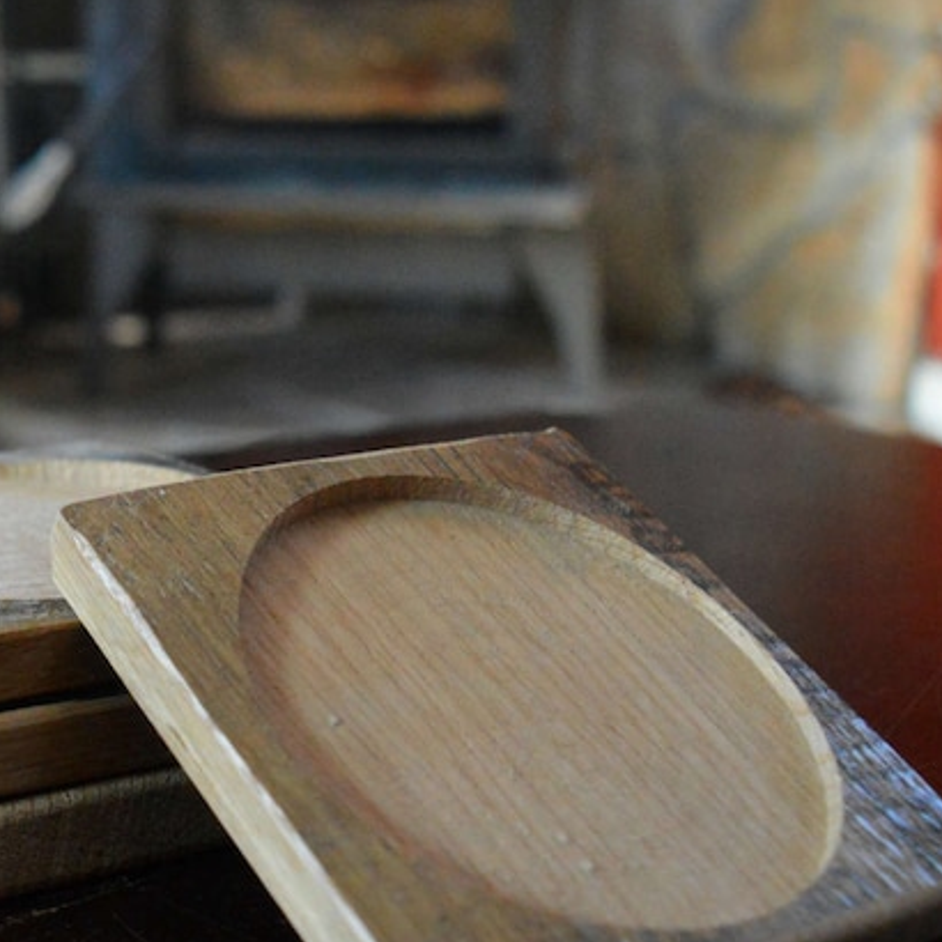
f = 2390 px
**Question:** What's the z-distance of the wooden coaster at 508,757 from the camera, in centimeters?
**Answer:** ~29.9 centimeters

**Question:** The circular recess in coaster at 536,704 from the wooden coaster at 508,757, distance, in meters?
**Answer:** ~0.012 meters

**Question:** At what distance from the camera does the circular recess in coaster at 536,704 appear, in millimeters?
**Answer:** ~308 millimeters

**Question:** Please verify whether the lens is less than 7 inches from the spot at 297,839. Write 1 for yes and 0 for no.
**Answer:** 0

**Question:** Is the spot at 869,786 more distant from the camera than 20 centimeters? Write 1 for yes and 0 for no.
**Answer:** 1

